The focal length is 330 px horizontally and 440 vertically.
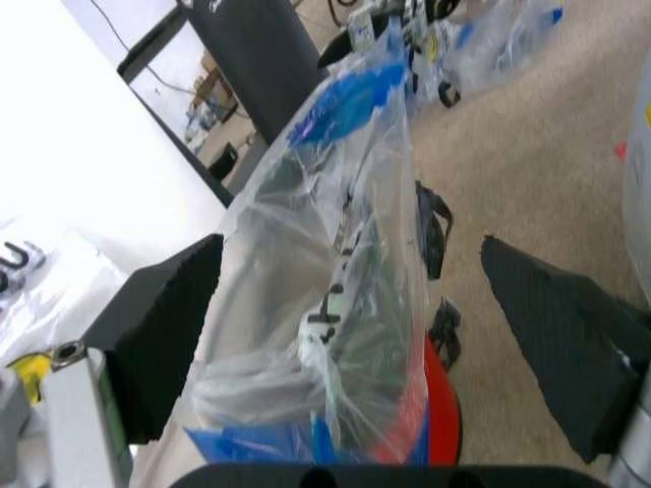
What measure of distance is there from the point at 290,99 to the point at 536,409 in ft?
2.236

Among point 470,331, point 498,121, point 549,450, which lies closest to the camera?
point 549,450

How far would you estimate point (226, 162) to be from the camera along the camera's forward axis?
209.9cm

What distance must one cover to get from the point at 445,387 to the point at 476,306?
5.38 inches

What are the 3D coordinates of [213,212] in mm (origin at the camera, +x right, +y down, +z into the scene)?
(-268, -63, 793)

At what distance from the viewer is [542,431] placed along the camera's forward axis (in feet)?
1.247

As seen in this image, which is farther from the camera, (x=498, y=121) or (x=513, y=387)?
(x=498, y=121)

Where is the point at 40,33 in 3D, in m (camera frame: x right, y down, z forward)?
(-0.497, -0.282, 0.572)

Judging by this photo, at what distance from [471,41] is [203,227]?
70.5cm

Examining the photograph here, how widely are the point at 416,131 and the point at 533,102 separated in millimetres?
268

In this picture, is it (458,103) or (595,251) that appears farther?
(458,103)

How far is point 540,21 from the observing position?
29.74 inches

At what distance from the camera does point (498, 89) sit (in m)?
0.759

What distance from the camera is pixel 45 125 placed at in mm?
523

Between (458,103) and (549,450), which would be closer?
(549,450)

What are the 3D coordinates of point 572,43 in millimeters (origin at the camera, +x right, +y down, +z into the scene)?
(526, -328, 702)

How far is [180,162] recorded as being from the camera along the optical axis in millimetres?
757

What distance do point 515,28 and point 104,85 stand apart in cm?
89.1

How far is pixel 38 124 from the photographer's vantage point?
0.514 meters

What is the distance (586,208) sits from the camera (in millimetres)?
496

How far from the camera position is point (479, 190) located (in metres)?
0.633

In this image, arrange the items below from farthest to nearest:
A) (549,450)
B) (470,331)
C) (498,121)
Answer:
(498,121) → (470,331) → (549,450)
